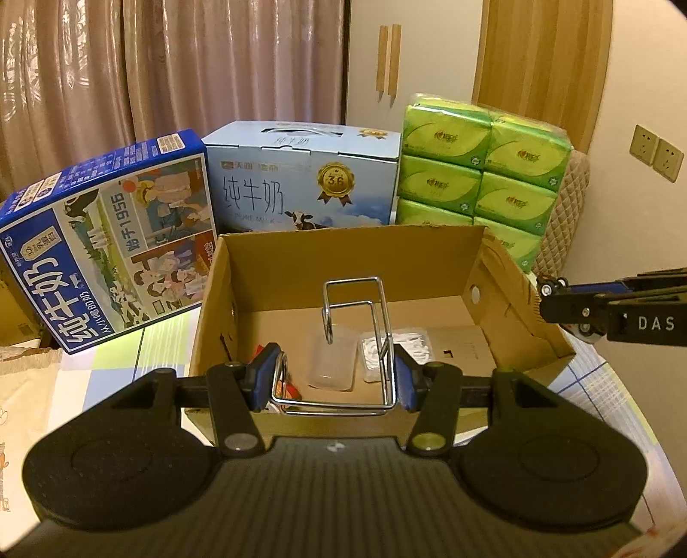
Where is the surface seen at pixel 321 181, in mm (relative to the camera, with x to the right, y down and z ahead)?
(-17, -109, 377)

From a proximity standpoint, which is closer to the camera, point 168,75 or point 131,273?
point 131,273

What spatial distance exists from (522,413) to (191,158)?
0.343m

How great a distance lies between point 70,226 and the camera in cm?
25.0

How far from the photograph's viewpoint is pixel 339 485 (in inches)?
1.90

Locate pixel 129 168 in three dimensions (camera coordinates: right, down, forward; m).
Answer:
(-0.209, -0.105, 0.263)

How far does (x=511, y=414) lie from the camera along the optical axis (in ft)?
0.210

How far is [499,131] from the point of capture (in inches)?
14.91

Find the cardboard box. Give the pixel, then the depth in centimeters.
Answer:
[344,253], 37.4 centimeters

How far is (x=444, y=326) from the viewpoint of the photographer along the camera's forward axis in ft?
1.334

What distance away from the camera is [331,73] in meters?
1.111

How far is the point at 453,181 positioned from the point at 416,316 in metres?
0.213

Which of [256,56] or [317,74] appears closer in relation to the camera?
[256,56]

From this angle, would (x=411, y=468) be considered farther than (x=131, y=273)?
No

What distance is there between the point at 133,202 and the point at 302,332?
25.6 cm

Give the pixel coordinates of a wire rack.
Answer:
[387,350]

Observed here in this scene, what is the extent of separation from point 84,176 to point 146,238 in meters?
0.105

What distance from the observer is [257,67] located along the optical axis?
1009 millimetres

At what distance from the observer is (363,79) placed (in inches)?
37.93
